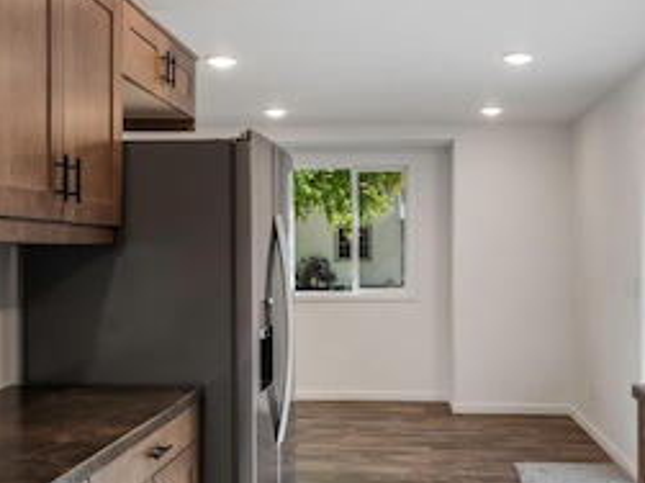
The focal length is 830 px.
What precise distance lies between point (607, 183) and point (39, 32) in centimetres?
410

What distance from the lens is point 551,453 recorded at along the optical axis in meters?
5.41

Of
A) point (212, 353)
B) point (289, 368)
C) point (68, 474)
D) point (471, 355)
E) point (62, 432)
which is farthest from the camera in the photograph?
point (471, 355)

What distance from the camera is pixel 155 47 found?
341cm

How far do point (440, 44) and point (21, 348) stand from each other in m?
2.42

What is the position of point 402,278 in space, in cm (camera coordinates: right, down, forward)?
(72, 33, 734)

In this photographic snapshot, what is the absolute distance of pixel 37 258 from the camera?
2.96 meters

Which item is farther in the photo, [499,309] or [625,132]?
[499,309]

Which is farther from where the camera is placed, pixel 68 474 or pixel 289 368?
pixel 289 368

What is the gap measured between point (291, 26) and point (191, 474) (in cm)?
207

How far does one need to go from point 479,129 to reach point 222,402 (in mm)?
4415

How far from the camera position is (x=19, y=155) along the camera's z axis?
88.0 inches

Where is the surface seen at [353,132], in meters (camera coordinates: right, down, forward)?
(0.27, -0.88, 6.73)

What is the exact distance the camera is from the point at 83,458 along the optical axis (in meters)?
1.93

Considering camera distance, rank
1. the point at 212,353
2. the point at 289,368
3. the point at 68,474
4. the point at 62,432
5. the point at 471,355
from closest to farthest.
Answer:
the point at 68,474
the point at 62,432
the point at 212,353
the point at 289,368
the point at 471,355

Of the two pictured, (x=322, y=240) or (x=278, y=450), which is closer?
(x=278, y=450)

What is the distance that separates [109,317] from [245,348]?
477 millimetres

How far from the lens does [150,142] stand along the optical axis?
2.94 metres

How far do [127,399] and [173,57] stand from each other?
1608mm

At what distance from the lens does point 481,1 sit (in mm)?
3390

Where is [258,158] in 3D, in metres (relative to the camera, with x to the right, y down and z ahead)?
(-0.22, -0.29, 2.94)

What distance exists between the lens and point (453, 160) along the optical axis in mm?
6851

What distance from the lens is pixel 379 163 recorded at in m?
7.33
